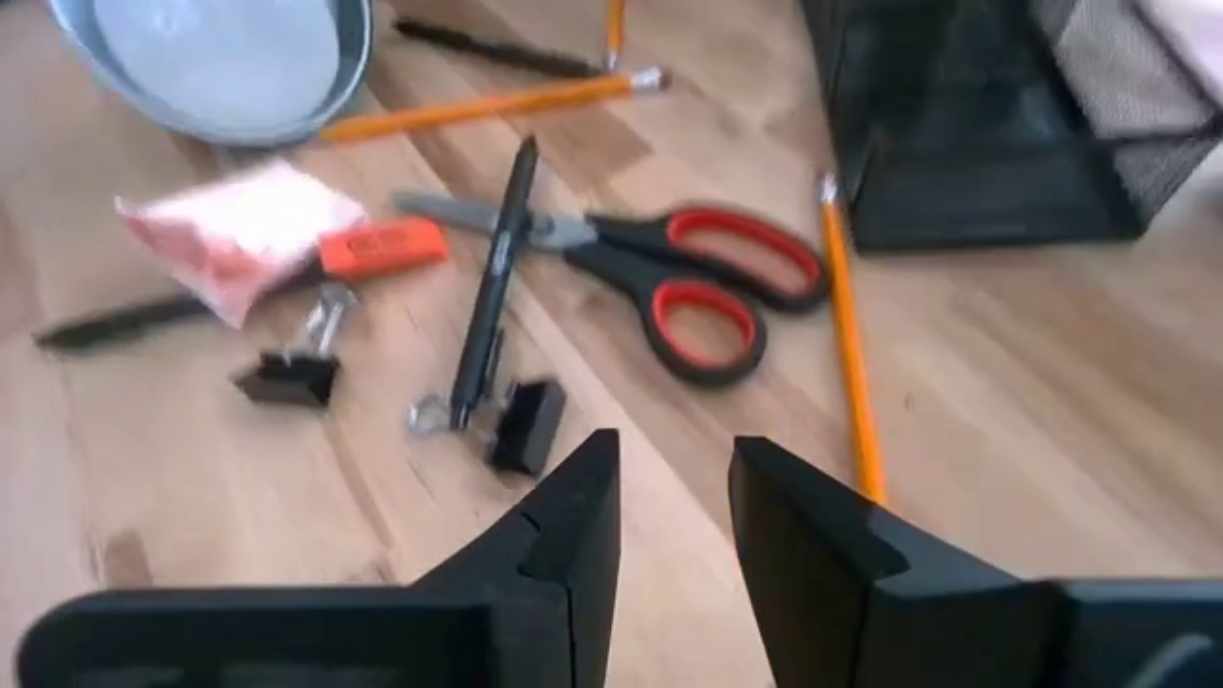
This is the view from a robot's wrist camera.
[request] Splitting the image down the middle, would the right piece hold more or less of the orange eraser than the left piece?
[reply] Less.
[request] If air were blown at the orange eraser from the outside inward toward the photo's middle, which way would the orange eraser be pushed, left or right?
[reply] Right.
